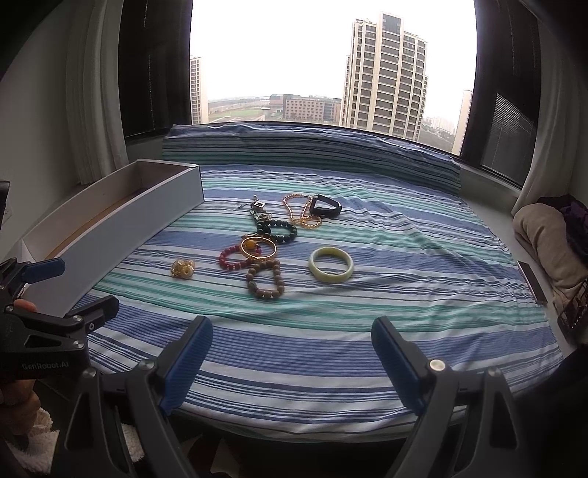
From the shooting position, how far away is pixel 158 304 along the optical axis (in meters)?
0.300

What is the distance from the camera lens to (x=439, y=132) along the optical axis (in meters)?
0.767

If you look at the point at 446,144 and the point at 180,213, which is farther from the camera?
the point at 446,144

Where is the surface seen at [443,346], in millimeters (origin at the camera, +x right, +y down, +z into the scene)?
(225, 138, 256)

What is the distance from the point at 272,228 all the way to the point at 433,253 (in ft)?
1.159

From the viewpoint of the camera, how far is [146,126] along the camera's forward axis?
820 mm

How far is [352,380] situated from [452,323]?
0.658ft

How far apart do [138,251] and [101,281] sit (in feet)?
0.335

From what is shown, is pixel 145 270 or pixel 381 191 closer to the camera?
pixel 145 270

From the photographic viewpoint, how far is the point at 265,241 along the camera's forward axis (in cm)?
42.5

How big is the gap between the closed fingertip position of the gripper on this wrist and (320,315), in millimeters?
188

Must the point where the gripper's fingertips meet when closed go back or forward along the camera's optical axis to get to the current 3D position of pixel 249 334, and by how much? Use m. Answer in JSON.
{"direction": "forward", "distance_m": 0.150}

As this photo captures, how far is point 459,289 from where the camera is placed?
344mm

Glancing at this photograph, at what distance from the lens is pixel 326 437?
185 mm

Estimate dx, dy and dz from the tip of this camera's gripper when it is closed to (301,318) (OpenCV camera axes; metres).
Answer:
(0.014, 0.052, 0.173)

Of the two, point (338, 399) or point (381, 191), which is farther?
point (381, 191)

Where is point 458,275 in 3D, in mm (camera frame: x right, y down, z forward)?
(346, 45, 371)

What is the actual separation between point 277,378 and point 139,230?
1.261ft

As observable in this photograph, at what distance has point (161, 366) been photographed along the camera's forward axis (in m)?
0.070

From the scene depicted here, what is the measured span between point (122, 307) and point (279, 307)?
260 mm

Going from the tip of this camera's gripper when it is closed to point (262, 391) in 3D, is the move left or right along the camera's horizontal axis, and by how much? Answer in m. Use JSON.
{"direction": "left", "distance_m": 0.034}

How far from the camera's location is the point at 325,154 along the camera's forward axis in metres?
0.729

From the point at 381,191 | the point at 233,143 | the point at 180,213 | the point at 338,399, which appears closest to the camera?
the point at 338,399

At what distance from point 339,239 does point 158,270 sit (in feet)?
1.155

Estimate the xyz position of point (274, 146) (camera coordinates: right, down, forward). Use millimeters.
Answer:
(-57, -376, 732)

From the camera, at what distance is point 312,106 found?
792 mm

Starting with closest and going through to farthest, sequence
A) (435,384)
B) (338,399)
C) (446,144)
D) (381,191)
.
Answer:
(435,384), (338,399), (381,191), (446,144)
